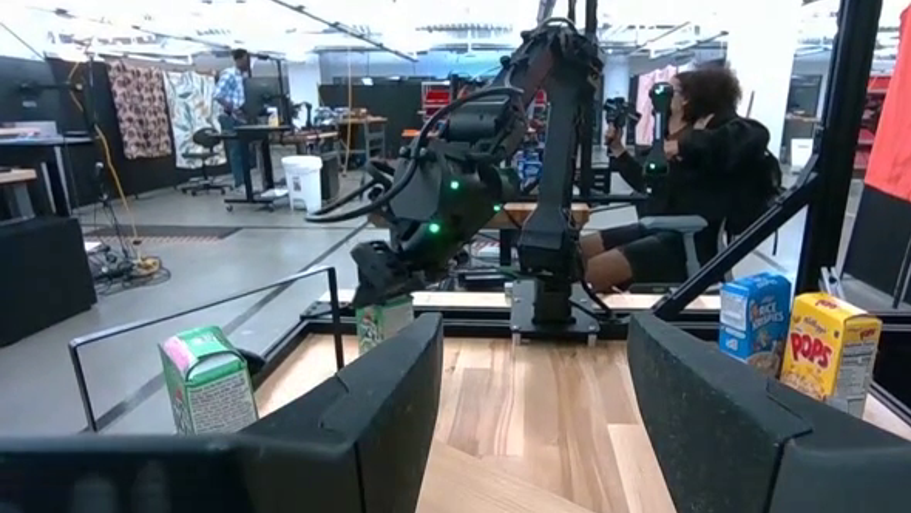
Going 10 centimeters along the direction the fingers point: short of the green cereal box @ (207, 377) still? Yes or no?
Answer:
Yes.
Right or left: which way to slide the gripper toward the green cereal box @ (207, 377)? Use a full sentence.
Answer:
The side of the gripper that the green cereal box @ (207, 377) is on is the left.
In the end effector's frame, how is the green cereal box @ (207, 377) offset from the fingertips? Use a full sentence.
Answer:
Move the gripper 19.1 centimeters to the left, 12.3 centimeters down and 16.6 centimeters forward.
